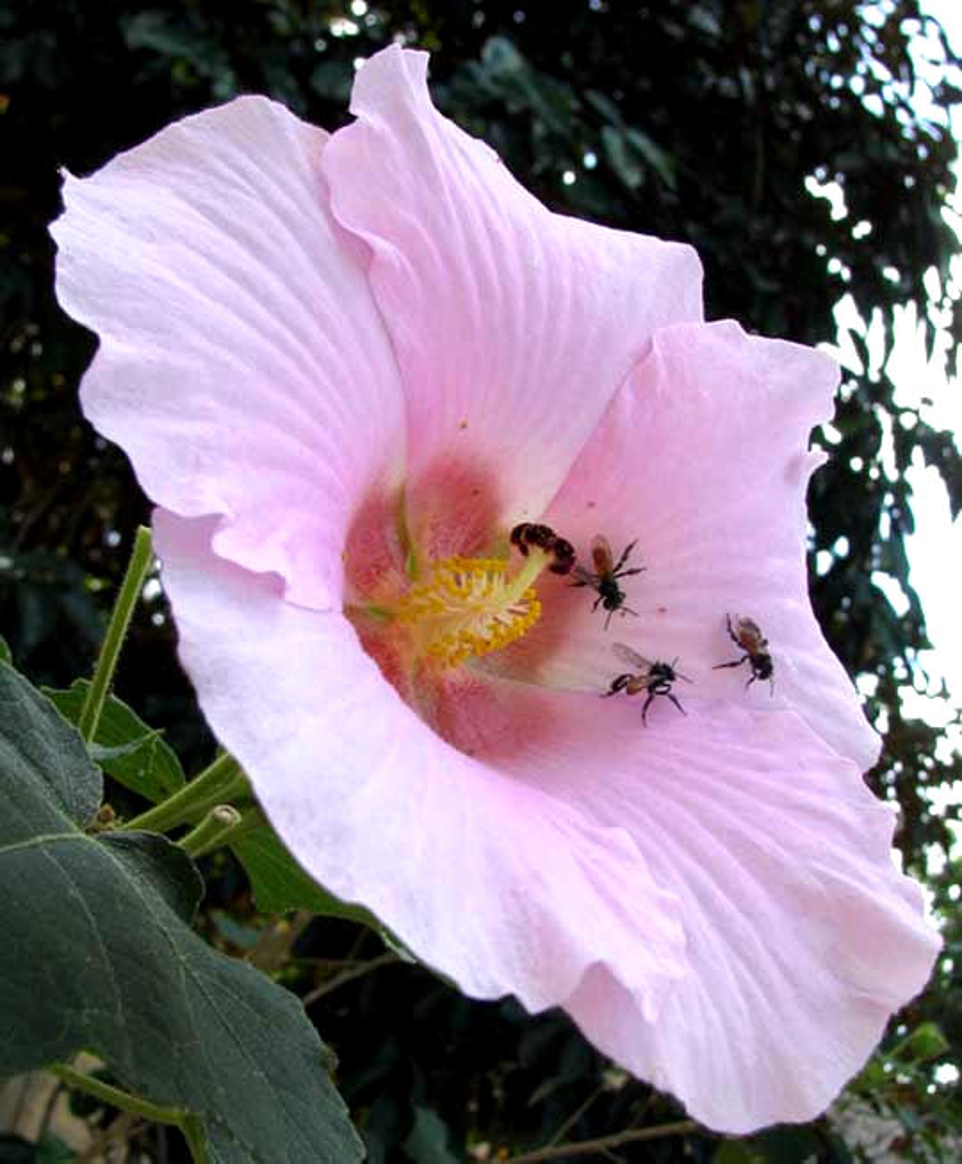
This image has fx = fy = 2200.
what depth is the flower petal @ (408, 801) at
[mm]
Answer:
Around 207 millimeters.
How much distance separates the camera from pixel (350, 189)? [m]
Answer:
Around 0.242 meters.
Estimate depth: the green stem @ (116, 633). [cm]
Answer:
Around 25.2 centimeters.
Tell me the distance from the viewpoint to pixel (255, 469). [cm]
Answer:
Around 22.0 centimeters.
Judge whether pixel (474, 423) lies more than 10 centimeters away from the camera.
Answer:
Yes.
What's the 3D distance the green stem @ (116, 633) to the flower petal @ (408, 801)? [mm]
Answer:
Around 58 millimeters.
